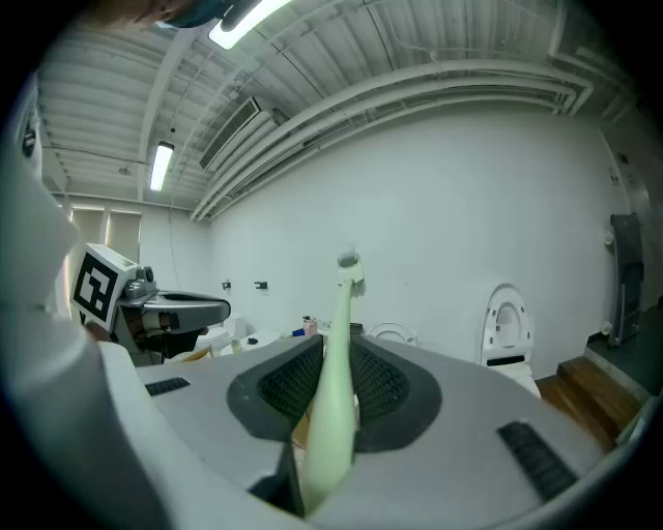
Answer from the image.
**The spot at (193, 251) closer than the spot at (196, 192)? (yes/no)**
No.

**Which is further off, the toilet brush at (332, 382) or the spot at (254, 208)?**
The spot at (254, 208).

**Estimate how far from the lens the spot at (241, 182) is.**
7.2 ft.

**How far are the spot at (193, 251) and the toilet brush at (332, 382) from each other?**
14.5 ft.

